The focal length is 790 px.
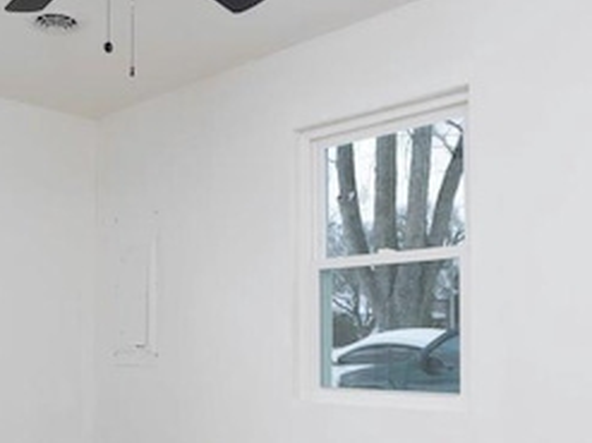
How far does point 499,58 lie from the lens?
298cm

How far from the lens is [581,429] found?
261 centimetres

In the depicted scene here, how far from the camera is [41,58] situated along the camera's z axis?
3628 millimetres

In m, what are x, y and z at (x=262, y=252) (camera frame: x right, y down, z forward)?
(-0.16, 0.15, 3.62)

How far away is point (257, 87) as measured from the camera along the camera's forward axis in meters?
3.76

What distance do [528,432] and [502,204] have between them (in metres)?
0.79

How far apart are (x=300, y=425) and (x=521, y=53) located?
1.67 m

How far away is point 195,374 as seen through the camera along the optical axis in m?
3.84

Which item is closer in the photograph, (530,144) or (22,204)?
(530,144)

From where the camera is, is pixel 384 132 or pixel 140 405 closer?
pixel 384 132

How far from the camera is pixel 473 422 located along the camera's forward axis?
2851 mm

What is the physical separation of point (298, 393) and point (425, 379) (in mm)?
583

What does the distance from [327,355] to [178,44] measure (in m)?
1.50

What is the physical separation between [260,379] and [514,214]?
1.35 m

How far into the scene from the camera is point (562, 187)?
2.77m

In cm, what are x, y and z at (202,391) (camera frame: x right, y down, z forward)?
(-46, 84, 380)

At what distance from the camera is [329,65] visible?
11.4 feet

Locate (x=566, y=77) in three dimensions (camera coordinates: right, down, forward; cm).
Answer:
(87, -45, 281)

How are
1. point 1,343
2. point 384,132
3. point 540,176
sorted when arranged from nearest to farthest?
point 540,176 < point 384,132 < point 1,343

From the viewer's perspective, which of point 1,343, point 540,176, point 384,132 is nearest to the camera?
point 540,176

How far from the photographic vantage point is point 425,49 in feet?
10.4

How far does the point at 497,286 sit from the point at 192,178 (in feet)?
5.66

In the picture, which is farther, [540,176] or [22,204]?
[22,204]
